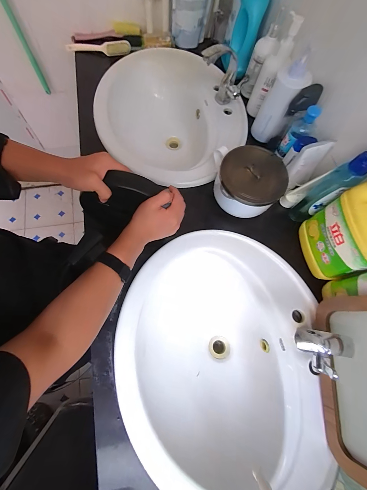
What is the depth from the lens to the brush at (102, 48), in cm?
74.6
